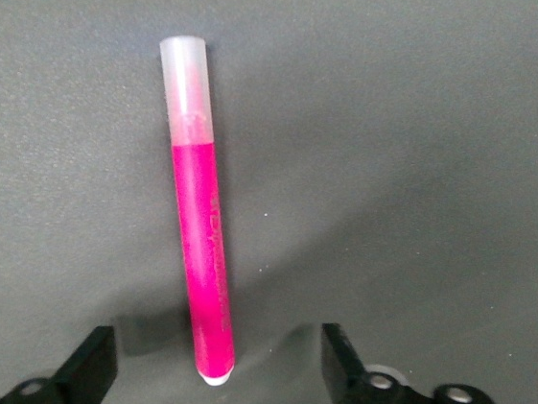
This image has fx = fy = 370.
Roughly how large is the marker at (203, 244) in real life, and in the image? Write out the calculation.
Physical size ≈ 13.6 cm
Endpoints: (181, 37), (219, 384)
Size in the image = √((219 − 181)² + (384 − 37)²) = 349 px
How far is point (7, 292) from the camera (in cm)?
14.8
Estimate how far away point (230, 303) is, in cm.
15.8
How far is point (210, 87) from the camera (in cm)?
13.9
